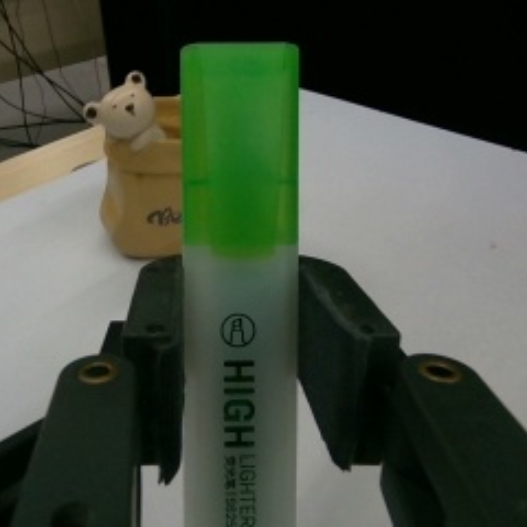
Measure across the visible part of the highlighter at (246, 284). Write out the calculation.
True span ≈ 2.1 cm
Edge pixels: (185, 284), (297, 284)
Apparent span = 297 - 185 = 112 px
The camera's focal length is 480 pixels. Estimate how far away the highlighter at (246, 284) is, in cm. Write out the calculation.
Depth = focal length · true span / apparent span = 480 · 2.1 / 112 = 9.0 cm
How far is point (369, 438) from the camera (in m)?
0.076
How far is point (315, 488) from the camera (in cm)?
19.0
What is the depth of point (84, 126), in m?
2.237
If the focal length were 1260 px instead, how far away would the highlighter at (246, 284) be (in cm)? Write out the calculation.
Depth = focal length · true span / apparent span = 1260 · 2.1 / 112 = 23.6 cm
